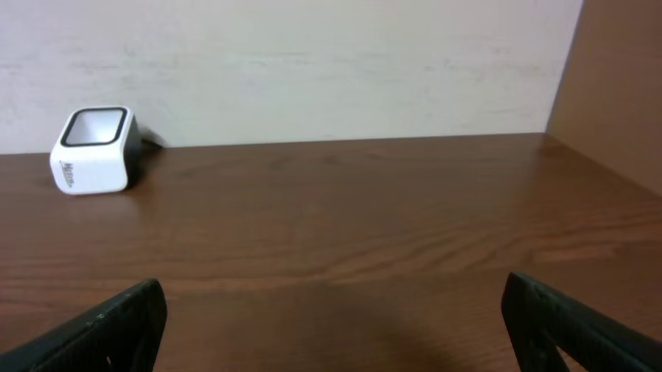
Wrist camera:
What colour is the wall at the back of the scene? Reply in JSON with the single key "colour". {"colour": "white"}
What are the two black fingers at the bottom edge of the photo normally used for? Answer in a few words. Gripping and holding objects
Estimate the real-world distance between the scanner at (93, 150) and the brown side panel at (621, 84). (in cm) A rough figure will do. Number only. 75
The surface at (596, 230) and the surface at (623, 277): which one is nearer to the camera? surface at (623, 277)
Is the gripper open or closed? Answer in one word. Open
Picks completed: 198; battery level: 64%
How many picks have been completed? 198 picks have been completed.
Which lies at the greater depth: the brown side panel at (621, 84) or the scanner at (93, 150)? brown side panel
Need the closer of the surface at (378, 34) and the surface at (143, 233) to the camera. surface at (143, 233)
